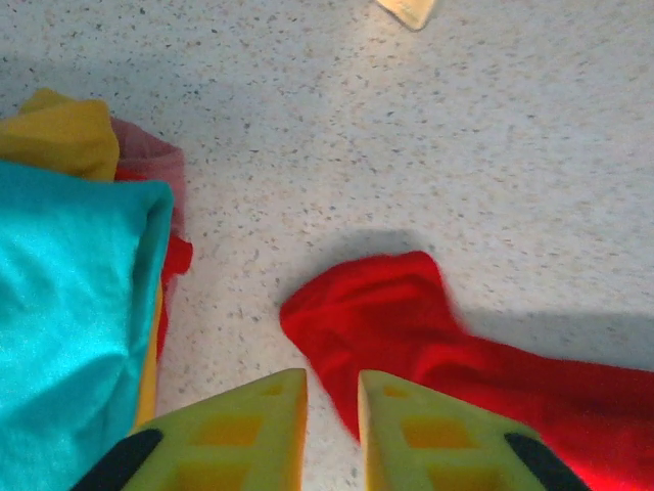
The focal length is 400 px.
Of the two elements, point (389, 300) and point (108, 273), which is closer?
point (108, 273)

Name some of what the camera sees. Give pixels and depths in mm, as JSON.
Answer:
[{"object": "folded teal t-shirt", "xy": [72, 317], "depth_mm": 130}, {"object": "yellow t-shirt", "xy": [61, 138], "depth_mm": 152}]

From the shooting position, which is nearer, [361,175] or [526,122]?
[361,175]

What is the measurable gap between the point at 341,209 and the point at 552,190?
14.7cm

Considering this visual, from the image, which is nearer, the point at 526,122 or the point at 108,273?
the point at 108,273

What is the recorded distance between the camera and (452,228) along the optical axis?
0.256m

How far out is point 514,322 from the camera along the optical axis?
0.835 feet

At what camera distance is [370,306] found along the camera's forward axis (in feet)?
0.761

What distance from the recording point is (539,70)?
28.0 centimetres

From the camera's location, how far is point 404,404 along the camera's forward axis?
72 mm

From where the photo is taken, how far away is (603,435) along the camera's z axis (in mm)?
228

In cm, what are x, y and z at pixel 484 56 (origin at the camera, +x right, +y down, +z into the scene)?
(11.0, -13.1, 27.5)

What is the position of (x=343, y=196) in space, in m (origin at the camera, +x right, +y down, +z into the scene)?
(0.011, -0.030, 0.248)

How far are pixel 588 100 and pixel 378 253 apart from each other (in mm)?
193

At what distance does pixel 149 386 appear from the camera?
16.1 centimetres

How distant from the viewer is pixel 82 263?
4.87 inches

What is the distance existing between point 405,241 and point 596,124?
0.556ft

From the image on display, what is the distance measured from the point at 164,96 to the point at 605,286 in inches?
12.30
